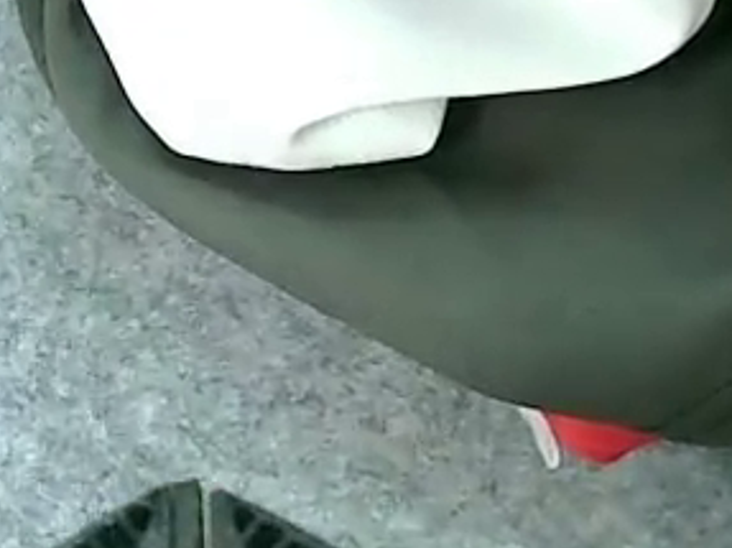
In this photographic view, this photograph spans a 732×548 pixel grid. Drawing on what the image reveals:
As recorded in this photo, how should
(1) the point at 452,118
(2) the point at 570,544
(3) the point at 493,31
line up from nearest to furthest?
1. (3) the point at 493,31
2. (1) the point at 452,118
3. (2) the point at 570,544

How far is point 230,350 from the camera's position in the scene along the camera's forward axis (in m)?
0.225

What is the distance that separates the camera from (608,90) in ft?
0.585

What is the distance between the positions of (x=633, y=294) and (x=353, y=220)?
0.137 feet

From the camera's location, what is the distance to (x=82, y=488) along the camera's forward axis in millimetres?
234

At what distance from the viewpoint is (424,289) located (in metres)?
0.170

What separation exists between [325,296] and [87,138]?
0.159 ft

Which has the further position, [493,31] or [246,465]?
[246,465]

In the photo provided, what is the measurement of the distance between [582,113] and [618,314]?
0.106ft

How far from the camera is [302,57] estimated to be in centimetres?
16.1

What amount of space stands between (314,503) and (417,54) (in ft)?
0.315

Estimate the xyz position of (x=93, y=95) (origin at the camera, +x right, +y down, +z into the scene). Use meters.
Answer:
(-0.044, -0.029, 0.183)

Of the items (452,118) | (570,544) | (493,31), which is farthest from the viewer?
(570,544)

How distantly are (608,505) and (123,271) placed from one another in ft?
0.343

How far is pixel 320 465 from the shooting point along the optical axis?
0.720ft

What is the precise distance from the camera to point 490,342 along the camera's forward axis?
16.9 cm

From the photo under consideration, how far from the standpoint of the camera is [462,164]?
6.99 inches

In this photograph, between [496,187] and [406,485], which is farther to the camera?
[406,485]

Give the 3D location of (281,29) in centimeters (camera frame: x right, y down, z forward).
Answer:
(-1.2, -3.4, 16.0)

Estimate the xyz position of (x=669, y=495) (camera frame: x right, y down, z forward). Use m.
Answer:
(0.052, 0.038, 0.202)

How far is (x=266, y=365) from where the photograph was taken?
0.732 feet

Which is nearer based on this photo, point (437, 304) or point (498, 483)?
point (437, 304)
